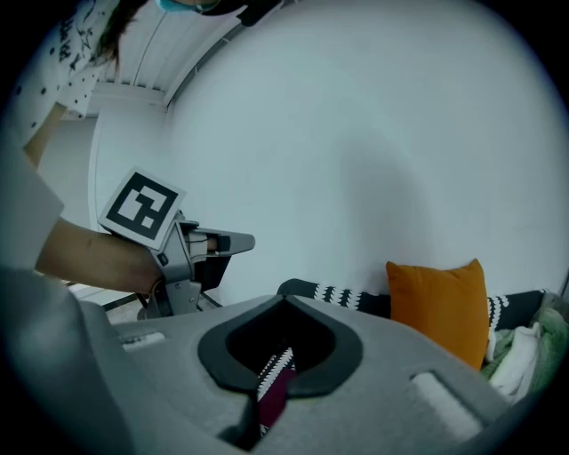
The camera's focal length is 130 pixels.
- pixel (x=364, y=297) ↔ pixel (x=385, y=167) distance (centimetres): 45.8
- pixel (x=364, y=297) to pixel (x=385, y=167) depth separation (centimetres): 6.6
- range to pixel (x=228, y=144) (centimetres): 69.6
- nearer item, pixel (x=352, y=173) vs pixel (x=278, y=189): pixel (x=352, y=173)
